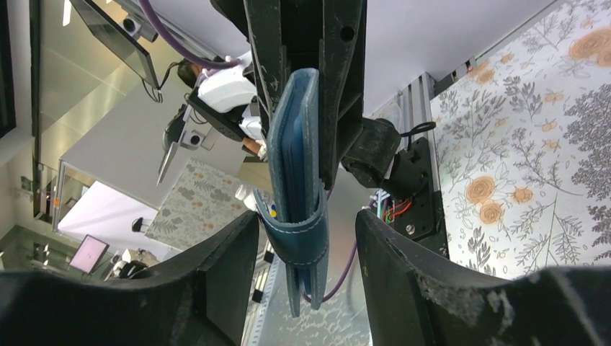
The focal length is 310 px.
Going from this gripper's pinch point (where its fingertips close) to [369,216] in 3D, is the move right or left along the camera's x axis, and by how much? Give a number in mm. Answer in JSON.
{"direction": "right", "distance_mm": 26}

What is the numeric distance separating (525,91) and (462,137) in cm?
10.0

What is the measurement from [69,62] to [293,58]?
3.718m

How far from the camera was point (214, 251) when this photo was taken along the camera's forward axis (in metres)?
0.092

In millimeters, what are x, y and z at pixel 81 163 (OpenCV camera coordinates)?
(-1446, -84, 1967)

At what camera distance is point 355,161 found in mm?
426

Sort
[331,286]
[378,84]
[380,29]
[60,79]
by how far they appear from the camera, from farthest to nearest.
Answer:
[60,79]
[378,84]
[380,29]
[331,286]

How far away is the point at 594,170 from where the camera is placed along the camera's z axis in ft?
0.995

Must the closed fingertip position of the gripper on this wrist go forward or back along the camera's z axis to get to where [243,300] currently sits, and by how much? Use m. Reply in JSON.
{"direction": "back", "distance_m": 0.033}

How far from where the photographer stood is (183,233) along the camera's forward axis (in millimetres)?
2059

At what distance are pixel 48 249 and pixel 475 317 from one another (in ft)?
18.049

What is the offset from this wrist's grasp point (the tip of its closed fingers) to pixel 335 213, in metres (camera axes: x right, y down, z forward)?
(0.059, 0.062, 0.528)

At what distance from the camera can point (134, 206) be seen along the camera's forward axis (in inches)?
122.68

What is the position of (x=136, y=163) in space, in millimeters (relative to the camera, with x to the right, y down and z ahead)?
(-1167, -85, 2103)

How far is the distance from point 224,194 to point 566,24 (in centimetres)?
219.0

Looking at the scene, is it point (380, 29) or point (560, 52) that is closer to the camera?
point (560, 52)

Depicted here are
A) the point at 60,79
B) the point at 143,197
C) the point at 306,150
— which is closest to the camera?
the point at 306,150

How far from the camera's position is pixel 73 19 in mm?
2634

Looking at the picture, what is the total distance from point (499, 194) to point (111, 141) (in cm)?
232.5

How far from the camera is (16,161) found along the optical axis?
3.719m

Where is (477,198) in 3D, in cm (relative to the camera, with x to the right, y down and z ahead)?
(21.8, 2.8, 40.0)

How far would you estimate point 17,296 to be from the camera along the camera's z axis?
0.032m

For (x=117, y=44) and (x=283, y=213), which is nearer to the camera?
(x=283, y=213)

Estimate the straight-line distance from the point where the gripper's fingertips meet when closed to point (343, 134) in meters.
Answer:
0.070

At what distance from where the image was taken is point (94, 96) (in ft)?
10.590

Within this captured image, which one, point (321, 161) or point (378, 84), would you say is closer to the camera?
point (321, 161)

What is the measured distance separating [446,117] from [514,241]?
27.0 centimetres
